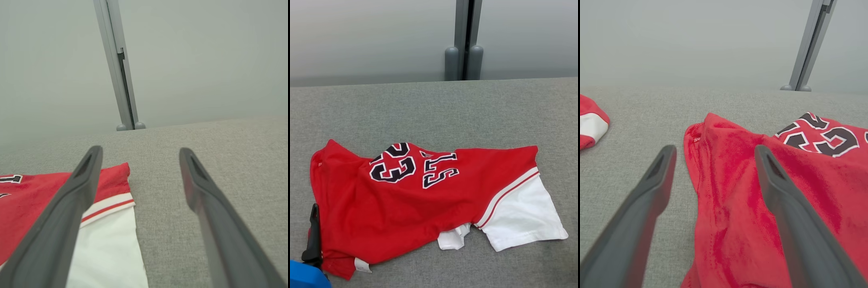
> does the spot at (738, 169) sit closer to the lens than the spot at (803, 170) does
no
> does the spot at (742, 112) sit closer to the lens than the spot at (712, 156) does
no
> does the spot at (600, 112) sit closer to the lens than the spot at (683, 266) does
no
